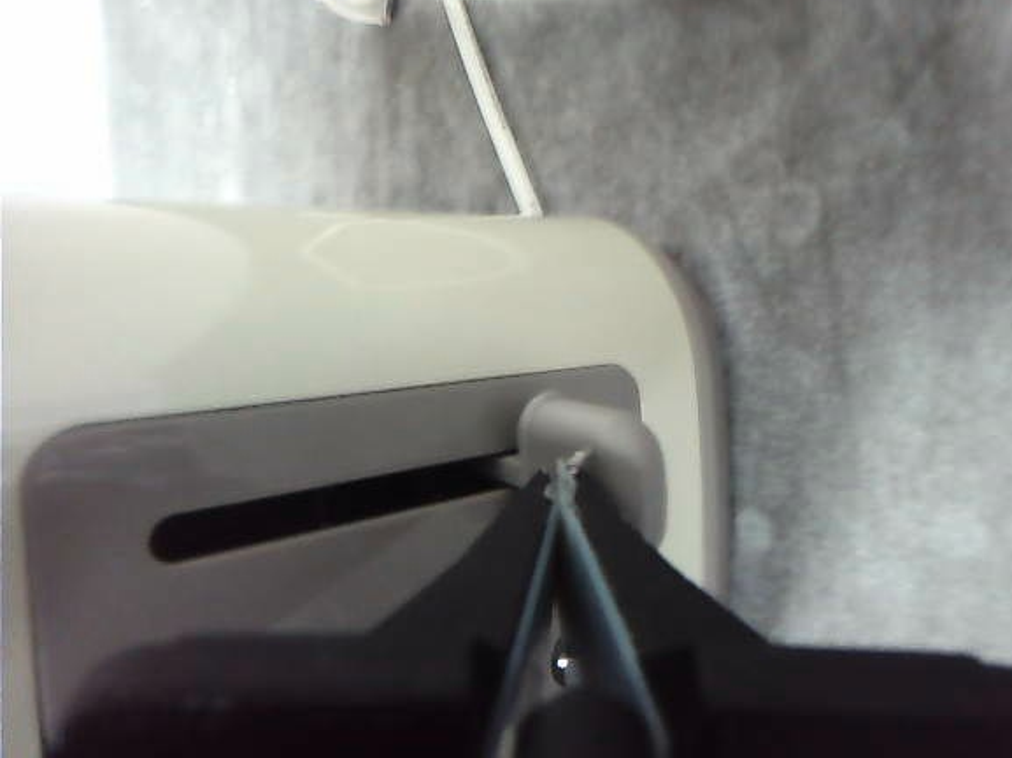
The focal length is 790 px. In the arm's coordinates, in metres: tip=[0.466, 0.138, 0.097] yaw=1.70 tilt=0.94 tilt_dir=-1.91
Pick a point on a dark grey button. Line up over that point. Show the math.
Dark grey button: pixel (591, 441)
Spot straight below the gripper: (633, 478)
Offset right in the image ≈ -0.004 m
Offset up in the image ≈ 0.007 m
Image right, in the arm's axes = (cos(yaw), sin(yaw)) = (cos(1.70), sin(1.70)) = (-0.129, 0.992)
Image up, in the arm's axes = (-sin(yaw), cos(yaw)) = (-0.992, -0.129)
Move = offset right × image right + offset up × image up = -0.004 × (-0.129, 0.992) + 0.007 × (-0.992, -0.129) = (-0.006, -0.005) m
New position = tip + move = (0.466, 0.138) + (-0.006, -0.005) = (0.460, 0.133) m
Distance to move = √((-0.006)² + (-0.005)²) = 0.008 m
Lined up to begin with (within 0.02 m)? 0.008 < 0.02, so yes
